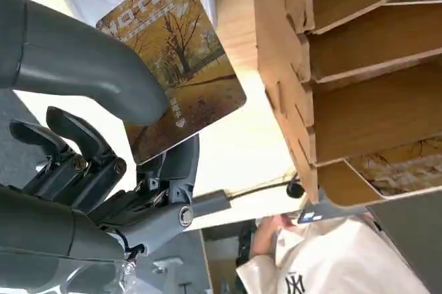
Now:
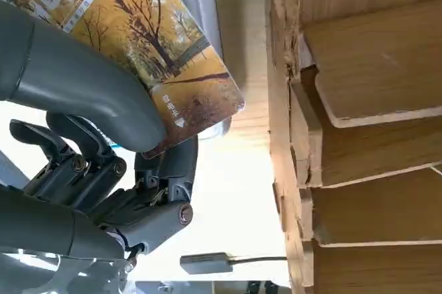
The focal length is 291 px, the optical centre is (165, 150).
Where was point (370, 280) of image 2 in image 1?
[354, 127]
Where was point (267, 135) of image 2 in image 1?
[255, 50]
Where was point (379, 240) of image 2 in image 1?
[359, 67]
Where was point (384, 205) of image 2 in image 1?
[359, 47]
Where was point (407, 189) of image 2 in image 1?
[374, 34]
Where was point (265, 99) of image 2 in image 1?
[251, 12]
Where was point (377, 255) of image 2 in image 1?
[357, 111]
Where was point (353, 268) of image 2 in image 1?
[340, 123]
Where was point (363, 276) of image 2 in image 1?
[349, 126]
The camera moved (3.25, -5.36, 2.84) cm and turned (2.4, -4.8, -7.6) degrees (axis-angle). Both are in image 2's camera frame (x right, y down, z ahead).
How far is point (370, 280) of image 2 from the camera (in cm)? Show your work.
Match in image 1: (354, 127)
Lens distortion: small
Corrected for the turn = (354, 127) rotated by (-2.4, 4.8, 7.6) degrees = (391, 167)
Parallax in y = 167 - 280 = -113 px
Pixels from centre = 167 - 150 = 17 px
Depth = (focal length * move down - pixels from centre * move ahead) / parallax = (291 * (-5.36) - 17 * 2.84) / (-113) = (-1559.76 - 48.28) / (-113) = -1608.04 / (-113) = 14.2 cm
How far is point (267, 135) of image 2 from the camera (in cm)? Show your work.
Match in image 1: (255, 50)
Lens distortion: small
Corrected for the turn = (255, 50) rotated by (-2.4, 4.8, 7.6) degrees = (293, 75)
Parallax in y = 75 - 135 = -60 px
Pixels from centre = 75 - 150 = -75 px
Depth = (focal length * move down - pixels from centre * move ahead) / parallax = (291 * (-5.36) - (-75) * 2.84) / (-60) = (-1559.76 - (-213)) / (-60) = -1346.76 / (-60) = 22.4 cm
